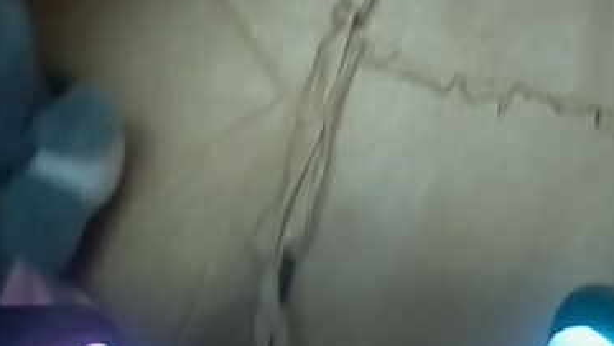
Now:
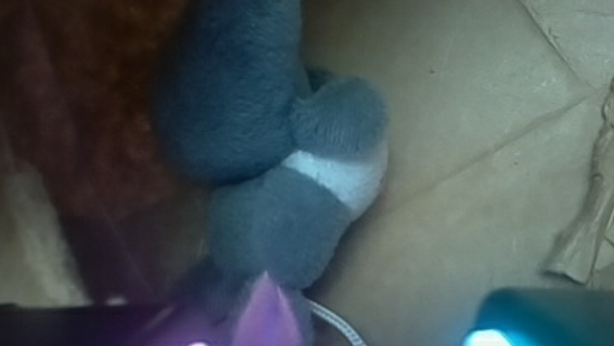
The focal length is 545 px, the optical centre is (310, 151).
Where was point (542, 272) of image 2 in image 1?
[245, 247]
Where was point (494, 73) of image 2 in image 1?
[212, 75]
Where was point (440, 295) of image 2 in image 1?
[170, 269]
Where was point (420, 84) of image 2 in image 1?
[150, 86]
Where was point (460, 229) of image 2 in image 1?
[185, 212]
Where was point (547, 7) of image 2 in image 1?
[256, 16]
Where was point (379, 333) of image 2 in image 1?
[122, 305]
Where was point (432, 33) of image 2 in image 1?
[160, 39]
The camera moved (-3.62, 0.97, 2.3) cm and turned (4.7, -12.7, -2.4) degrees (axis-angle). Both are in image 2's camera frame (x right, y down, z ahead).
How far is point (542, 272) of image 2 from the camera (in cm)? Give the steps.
In image 1: (245, 247)
Lens distortion: small
Corrected for the turn = (245, 247) rotated by (-4.7, 12.7, 2.4) degrees = (361, 293)
Shift in x = 361 - 542 = -181 px
Pixels from centre = 361 - 310 = 51 px
Depth = (focal length × move right - pixels from centre × move ahead) / shift = (545 × (-3.62) - 51 × 2.3) / (-181) = (-1972.9 - 117.3) / (-181) = -2090.2 / (-181) = 11.5 cm
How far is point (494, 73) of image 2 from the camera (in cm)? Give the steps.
In image 1: (212, 75)
Lens distortion: small
Corrected for the turn = (212, 75) rotated by (-4.7, 12.7, 2.4) degrees = (336, 120)
Shift in x = 336 - 494 = -158 px
Pixels from centre = 336 - 310 = 26 px
Depth = (focal length × move right - pixels from centre × move ahead) / shift = (545 × (-3.62) - 26 × 2.3) / (-158) = (-1972.9 - 59.8) / (-158) = -2032.7 / (-158) = 12.9 cm
